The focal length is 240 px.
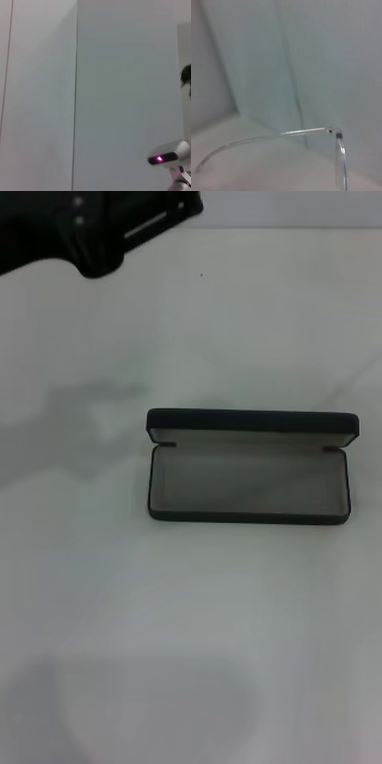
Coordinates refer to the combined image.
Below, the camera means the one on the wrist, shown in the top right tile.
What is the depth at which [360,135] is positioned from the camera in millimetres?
525

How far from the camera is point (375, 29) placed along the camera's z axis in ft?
1.31

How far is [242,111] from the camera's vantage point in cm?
96.5

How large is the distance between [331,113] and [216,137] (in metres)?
0.44

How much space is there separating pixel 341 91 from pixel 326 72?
0.170ft

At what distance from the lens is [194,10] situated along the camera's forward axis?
84.2 centimetres

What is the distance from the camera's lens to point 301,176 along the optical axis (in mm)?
577

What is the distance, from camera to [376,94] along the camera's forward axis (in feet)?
1.48

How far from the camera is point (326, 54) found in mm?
502

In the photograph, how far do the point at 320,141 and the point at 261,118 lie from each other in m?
0.28

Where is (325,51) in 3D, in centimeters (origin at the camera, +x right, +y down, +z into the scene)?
(8.0, -9.1, 50.2)

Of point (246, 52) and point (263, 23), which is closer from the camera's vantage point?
point (263, 23)

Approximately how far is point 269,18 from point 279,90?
0.675ft

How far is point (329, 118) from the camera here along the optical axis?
0.58 metres

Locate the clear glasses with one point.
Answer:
(304, 132)

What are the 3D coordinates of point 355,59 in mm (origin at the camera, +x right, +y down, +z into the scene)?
(128, -67, 454)

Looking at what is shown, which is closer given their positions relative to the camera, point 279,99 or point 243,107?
point 279,99

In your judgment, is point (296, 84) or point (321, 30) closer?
point (321, 30)
